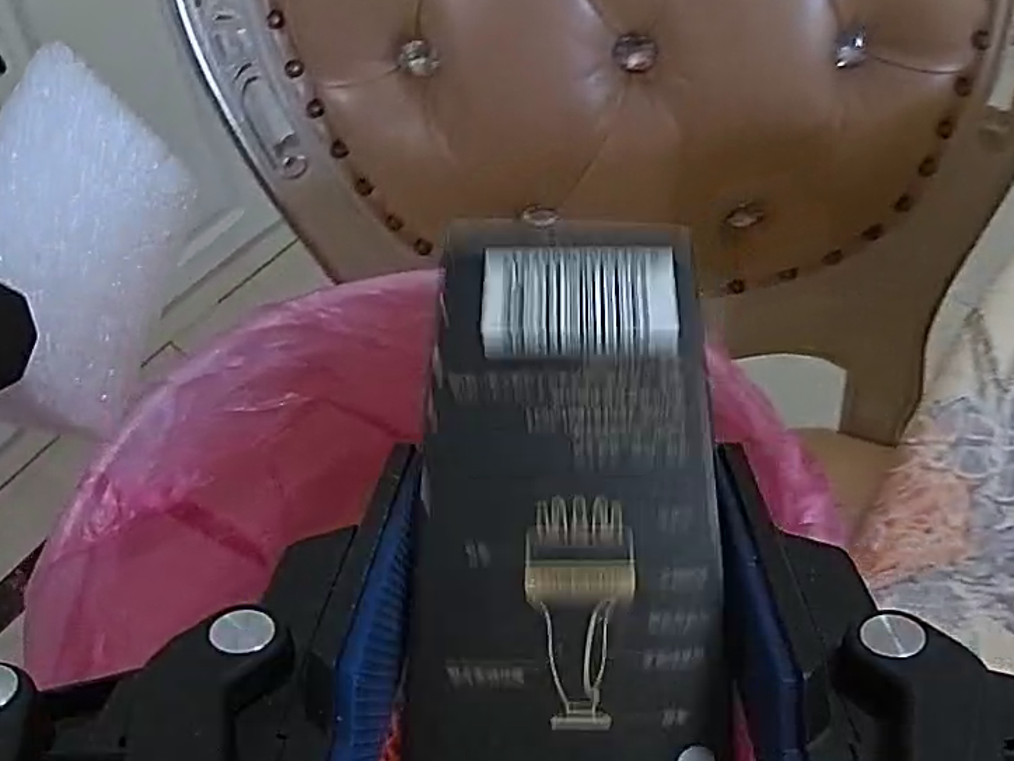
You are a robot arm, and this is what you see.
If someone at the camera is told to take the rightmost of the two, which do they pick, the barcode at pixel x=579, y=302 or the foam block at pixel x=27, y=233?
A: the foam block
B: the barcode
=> B
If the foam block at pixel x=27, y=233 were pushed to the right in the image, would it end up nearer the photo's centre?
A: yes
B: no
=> A
